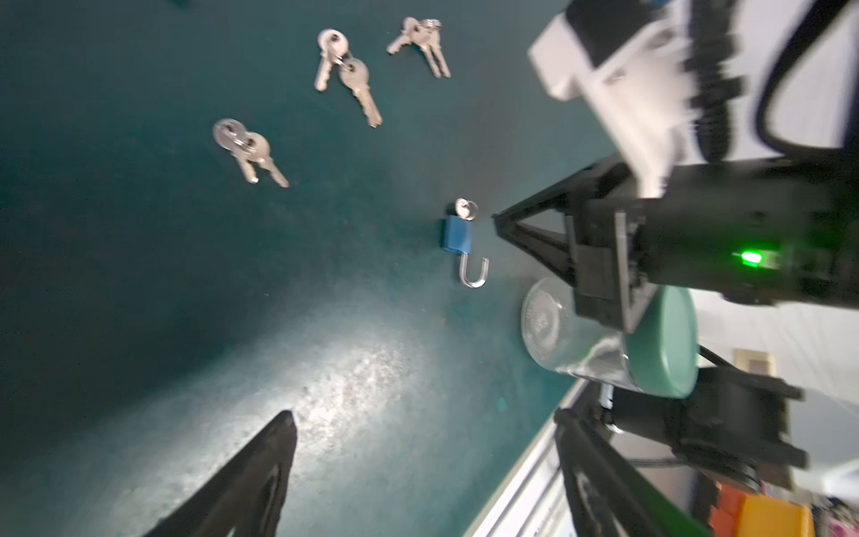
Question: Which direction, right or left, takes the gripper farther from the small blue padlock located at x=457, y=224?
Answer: Left.

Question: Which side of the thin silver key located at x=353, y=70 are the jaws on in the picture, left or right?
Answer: Right.

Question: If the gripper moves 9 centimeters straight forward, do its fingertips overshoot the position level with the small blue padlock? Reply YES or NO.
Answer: NO.

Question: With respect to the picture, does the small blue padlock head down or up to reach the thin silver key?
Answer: Up.

